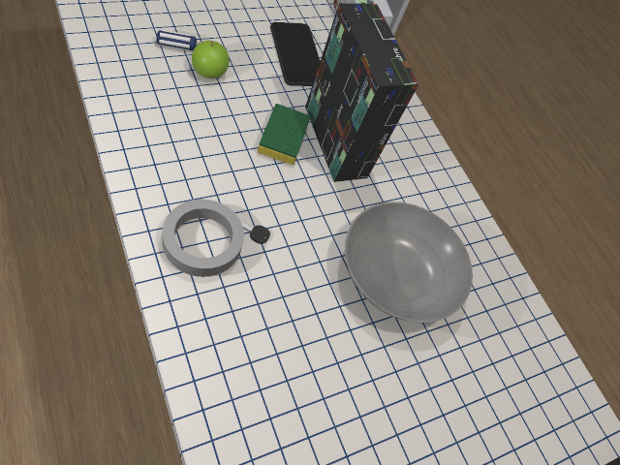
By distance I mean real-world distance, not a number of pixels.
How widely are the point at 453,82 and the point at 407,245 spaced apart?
1.494 m

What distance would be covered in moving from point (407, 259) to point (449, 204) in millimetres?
143

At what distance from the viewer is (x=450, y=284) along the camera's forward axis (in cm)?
77.0

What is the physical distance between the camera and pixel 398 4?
200.6cm

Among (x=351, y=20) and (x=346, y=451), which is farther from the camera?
(x=351, y=20)

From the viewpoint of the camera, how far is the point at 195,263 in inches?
27.12

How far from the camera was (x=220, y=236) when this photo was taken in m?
0.746

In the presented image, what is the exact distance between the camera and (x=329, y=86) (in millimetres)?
809

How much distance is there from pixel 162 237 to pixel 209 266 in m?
0.078

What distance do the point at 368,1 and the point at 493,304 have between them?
57.9cm

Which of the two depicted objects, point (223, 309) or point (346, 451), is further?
point (223, 309)

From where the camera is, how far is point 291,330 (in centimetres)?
69.9

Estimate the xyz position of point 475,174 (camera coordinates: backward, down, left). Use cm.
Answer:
(-187.8, -20.0, -57.2)

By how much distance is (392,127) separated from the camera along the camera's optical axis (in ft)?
2.497

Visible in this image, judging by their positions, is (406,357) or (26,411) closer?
(406,357)

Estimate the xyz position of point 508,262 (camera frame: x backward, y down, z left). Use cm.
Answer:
(-84.5, 4.6, -30.9)

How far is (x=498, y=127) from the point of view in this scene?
203.7cm

